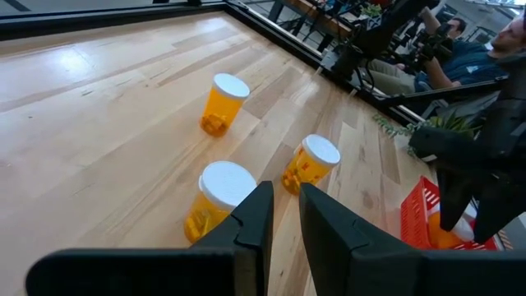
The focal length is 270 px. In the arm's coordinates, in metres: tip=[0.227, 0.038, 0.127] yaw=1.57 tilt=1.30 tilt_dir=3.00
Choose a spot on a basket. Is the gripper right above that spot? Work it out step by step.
Basket: pixel (422, 200)
Where the gripper would land: below the picture
Error right in the picture ≈ 0.259 m
Error up in the picture ≈ 0.162 m
Picture right, in the arm's axes = (cos(yaw), sin(yaw)) = (cos(1.57), sin(1.57)) = (0.001, 1.000)
Picture up, in the arm's axes = (-sin(yaw), cos(yaw)) = (-1.000, 0.001)
Move = error right · picture right + error up · picture up = 0.259 · (0.001, 1.000) + 0.162 · (-1.000, 0.001) = (-0.162, 0.259) m
Goal = tip + move = (0.227, 0.038) + (-0.162, 0.259) = (0.065, 0.297) m
Length of the move = √((-0.162)² + 0.259²) = 0.305 m
Lined up (within 0.02 m)? 0.305 ≥ 0.02, so no
